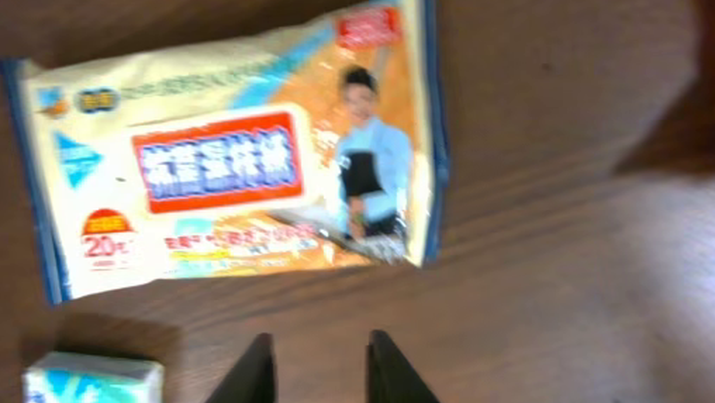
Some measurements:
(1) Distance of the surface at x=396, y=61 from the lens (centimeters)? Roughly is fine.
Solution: Around 22 cm
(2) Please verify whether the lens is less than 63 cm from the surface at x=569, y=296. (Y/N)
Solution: Y
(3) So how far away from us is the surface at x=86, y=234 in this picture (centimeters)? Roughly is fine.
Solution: Around 24 cm
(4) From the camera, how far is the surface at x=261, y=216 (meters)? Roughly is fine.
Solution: Around 0.23 m
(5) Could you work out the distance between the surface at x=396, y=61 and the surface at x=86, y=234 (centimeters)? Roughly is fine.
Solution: Around 19 cm
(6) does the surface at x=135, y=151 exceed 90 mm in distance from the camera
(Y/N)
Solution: Y
